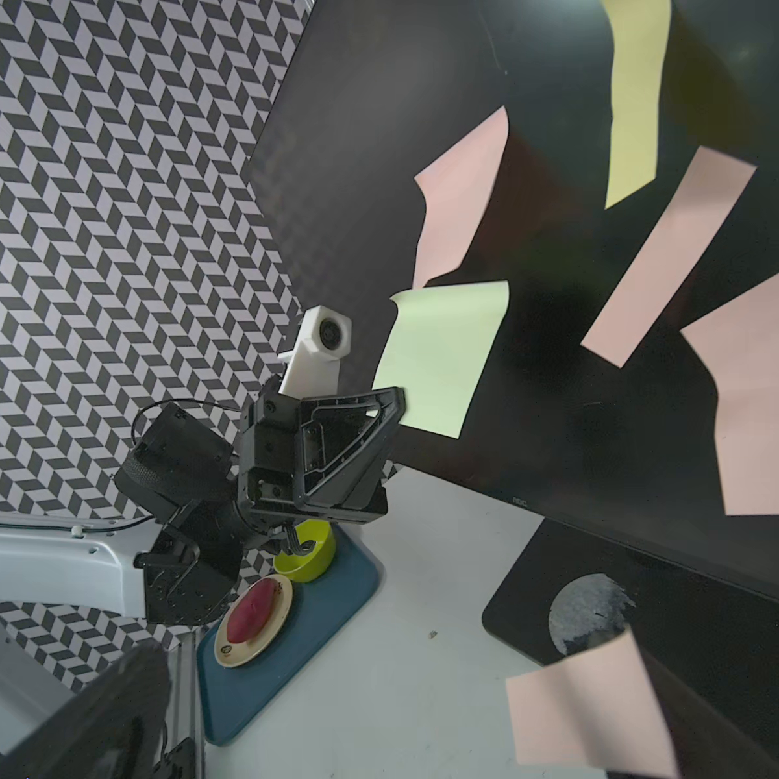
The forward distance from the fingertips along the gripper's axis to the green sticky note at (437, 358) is 162 millimetres.
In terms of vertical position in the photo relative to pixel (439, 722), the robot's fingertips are further up.
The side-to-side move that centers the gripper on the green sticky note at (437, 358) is 47 millimetres to the right.
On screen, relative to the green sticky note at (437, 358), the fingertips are lower.
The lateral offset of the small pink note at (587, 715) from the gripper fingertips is 41 millimetres to the right.
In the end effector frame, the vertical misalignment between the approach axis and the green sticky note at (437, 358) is 3 millimetres up.
